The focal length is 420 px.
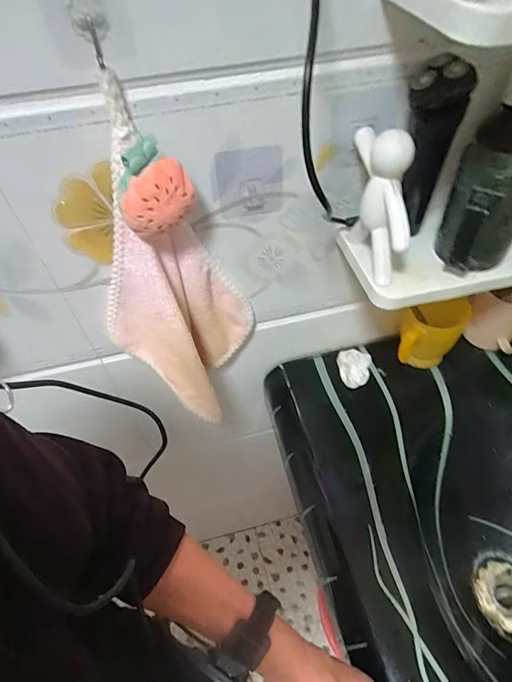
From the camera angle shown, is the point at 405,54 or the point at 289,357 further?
the point at 289,357

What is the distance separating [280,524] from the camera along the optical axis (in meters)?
1.239

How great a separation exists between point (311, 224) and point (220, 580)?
1.266ft

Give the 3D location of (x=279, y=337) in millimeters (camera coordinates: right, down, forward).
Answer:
(36, -2, 629)

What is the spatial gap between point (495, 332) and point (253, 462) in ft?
1.754

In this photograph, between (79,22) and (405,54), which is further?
(405,54)

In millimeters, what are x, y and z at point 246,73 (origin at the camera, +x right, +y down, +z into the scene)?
(-7, -220, 379)

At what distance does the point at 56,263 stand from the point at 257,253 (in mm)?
220

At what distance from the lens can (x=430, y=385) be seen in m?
0.631

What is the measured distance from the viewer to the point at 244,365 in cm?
65.6

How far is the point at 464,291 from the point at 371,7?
25.8cm

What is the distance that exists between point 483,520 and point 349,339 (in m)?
0.342

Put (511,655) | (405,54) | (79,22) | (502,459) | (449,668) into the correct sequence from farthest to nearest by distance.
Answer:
(502,459) > (511,655) > (449,668) > (405,54) > (79,22)

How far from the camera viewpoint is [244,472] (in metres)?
0.919

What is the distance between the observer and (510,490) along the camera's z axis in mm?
581

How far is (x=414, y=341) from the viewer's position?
56.7 centimetres

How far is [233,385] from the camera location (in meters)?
0.688

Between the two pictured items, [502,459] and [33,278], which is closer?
[33,278]

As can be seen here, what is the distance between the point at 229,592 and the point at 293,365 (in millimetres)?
379

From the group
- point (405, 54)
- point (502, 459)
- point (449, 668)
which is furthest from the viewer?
point (502, 459)

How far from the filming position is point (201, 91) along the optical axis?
37.9 cm

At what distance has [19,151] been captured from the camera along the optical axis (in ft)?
1.255

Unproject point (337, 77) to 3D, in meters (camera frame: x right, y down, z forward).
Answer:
(0.073, -0.228, 0.396)
